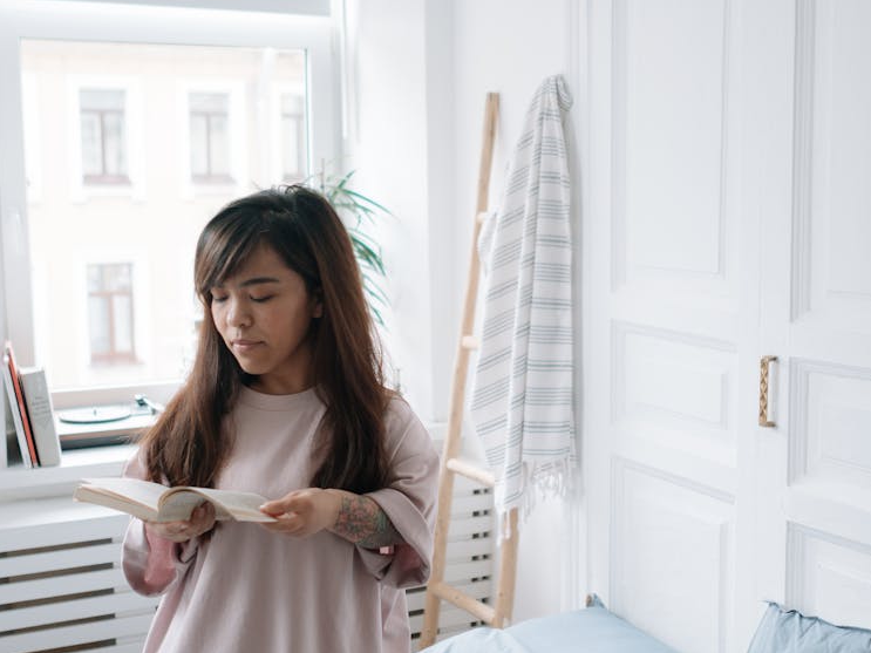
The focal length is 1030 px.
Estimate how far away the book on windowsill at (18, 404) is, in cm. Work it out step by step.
Edges: (5, 344), (32, 468)
Physical size ~ 30.6 cm
Size in pixels = sqrt((32 - 5)**2 + (468 - 344)**2) = 127 px
Depth = focal length * physical size / size in pixels = 1030 * 30.6 / 127 = 248.2 cm
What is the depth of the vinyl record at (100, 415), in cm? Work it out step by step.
Edges: (58, 418), (133, 413)
Physical size ~ 20.4 cm
Size in pixels = sqrt((133 - 58)**2 + (418 - 413)**2) = 75 px
Depth = focal length * physical size / size in pixels = 1030 * 20.4 / 75 = 280.2 cm
